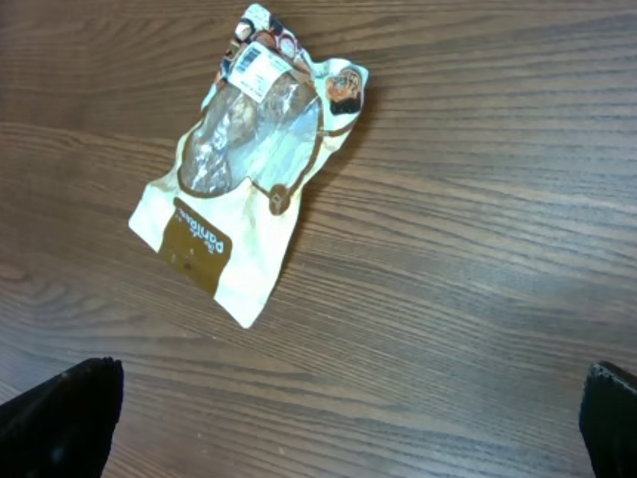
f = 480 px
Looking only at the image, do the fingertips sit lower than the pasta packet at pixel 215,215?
Yes.
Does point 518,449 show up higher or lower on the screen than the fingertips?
Lower.
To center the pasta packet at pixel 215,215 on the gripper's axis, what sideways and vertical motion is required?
Left: 11.1 centimetres, down: 9.6 centimetres.
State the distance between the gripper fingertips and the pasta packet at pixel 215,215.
About 32.1 centimetres.
